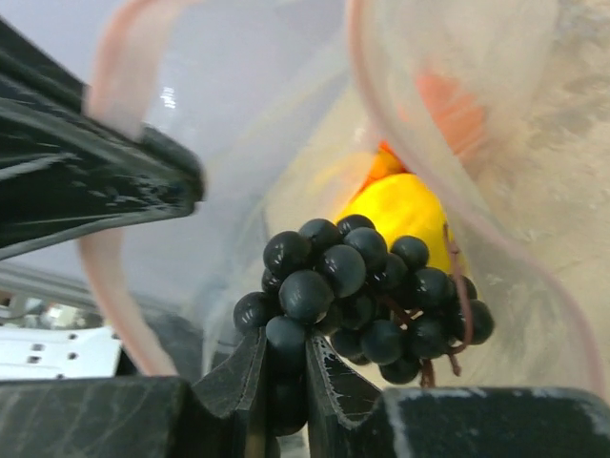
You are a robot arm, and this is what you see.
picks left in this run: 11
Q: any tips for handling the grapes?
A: Grip the bunch gently and move slowly so the grapes don't get crushed or pulled off the stem.
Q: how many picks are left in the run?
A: There are 11 picks left.
Q: Is it more than 19cm from the camera to the spot at [115, 291]? (Y/N)
A: N
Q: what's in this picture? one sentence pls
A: A wrist-camera view of a black gripper at a bunch of dark grapes, with a clear plastic bag or container and yellow and orange items around it.
Q: The spot at [596, 110] is less than 40cm from camera, true? (Y/N)
A: Y
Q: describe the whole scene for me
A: A black gripper is at a bunch of dark grapes, with a see-through plastic bag or container with pinkish edges around it. Behind the grapes there's a bright yellow rounded item and something orange. A pale speckled surface shows on the right, and a white part with slots sits at the lower left.
Q: What distance separates the spot at [468, 47] from the camera, in cm?
A: 34.6cm
Q: depth check: the yellow fruit near [402, 210] beyond the dark grapes near [359, 296]? (Y/N)
A: Y
